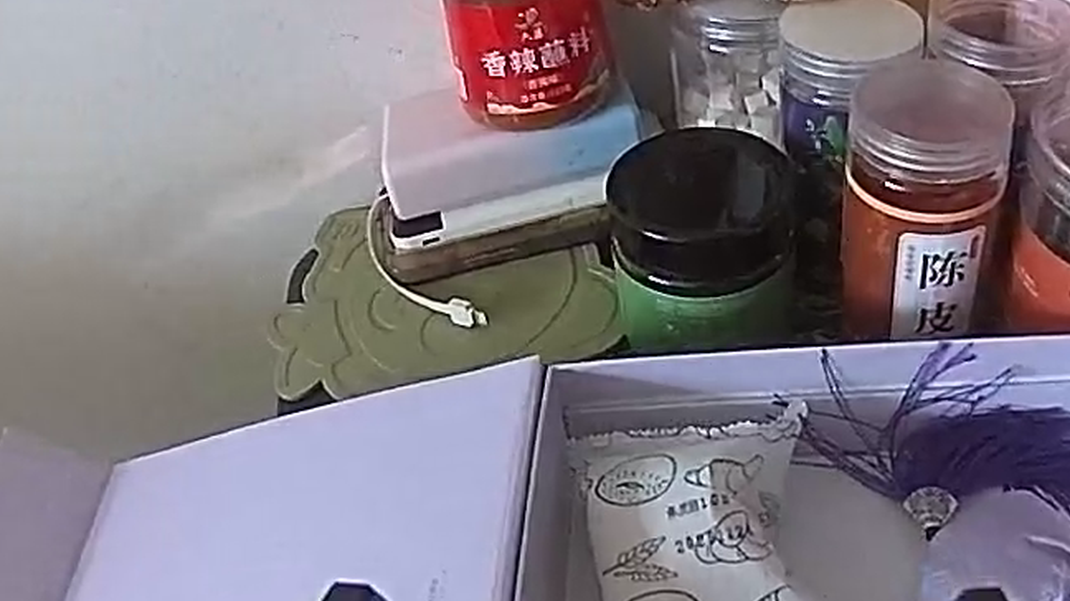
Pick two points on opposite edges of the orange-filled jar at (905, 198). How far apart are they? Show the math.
True size ≈ 5.6 cm
Endpoints: (844, 195), (999, 205)
Size in the image = √((999 − 844)² + (205 − 195)²) = 155 px
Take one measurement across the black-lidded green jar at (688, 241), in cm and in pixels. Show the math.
True size ≈ 6.9 cm
Endpoints: (611, 241), (793, 241)
Size in the image = 793 − 611 = 182 px
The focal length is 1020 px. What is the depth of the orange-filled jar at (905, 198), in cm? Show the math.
Depth = focal length × true size / size in the image = 1020 × 5.6 / 155 = 36.9 cm
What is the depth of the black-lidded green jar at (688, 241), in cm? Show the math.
Depth = focal length × true size / size in the image = 1020 × 6.9 / 182 = 38.7 cm
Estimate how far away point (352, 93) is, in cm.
47.8
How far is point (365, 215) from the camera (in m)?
0.518
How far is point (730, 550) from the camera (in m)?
0.308
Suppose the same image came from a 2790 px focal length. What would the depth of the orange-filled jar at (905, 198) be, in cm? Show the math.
Depth = focal length × true size / size in the image = 2790 × 5.6 / 155 = 100.8 cm
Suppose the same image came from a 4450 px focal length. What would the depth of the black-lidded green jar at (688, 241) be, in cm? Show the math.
Depth = focal length × true size / size in the image = 4450 × 6.9 / 182 = 168.7 cm
